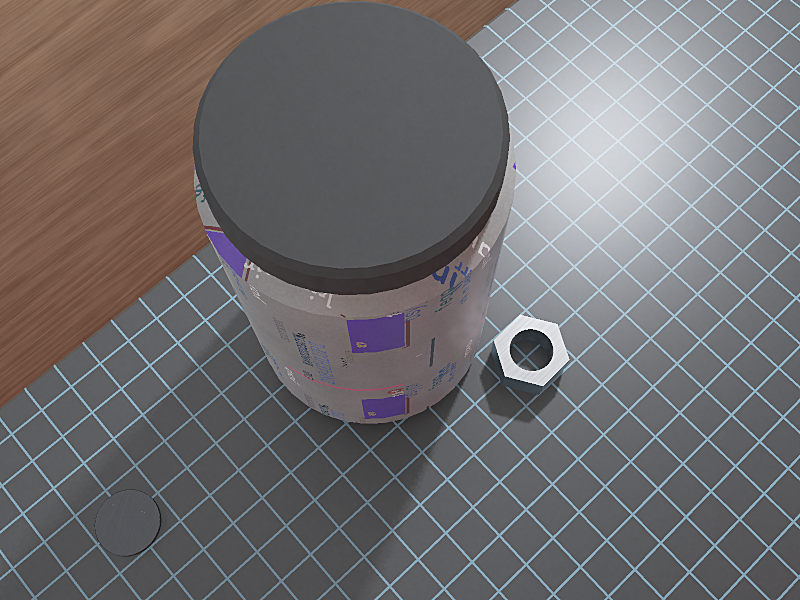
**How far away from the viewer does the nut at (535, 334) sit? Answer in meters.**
approximately 0.367 meters

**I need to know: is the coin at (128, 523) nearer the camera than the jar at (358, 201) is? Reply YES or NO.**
NO

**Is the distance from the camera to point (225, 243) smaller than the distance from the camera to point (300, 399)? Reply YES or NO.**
YES

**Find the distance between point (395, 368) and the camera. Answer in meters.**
approximately 0.291 meters

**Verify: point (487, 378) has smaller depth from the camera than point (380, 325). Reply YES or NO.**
NO

